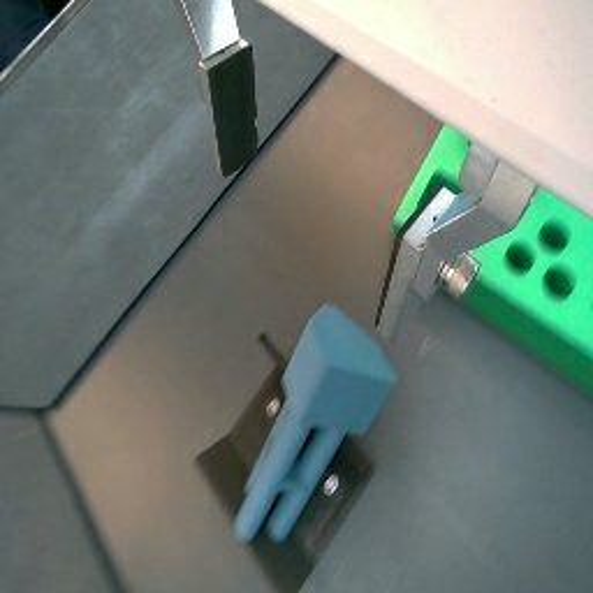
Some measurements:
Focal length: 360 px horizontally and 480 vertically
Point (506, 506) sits 11.7 in from the camera.
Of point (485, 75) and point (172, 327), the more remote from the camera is point (172, 327).
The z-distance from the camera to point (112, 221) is 16.0 in.
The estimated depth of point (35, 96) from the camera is 14.5 in.
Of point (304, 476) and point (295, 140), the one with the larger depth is point (295, 140).
